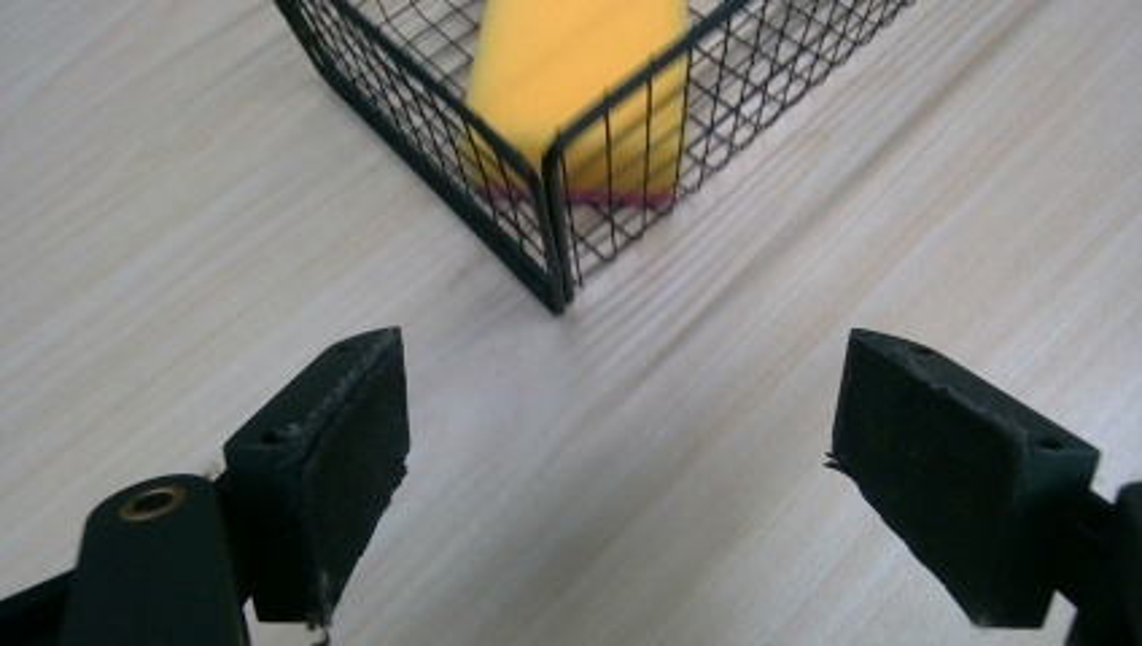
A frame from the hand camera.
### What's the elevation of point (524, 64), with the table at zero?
approx. 3.6 cm

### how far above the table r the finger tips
approx. 6.8 cm

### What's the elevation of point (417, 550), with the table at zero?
approx. 0.0 cm

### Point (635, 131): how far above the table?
approx. 3.7 cm

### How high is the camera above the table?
approx. 17.8 cm

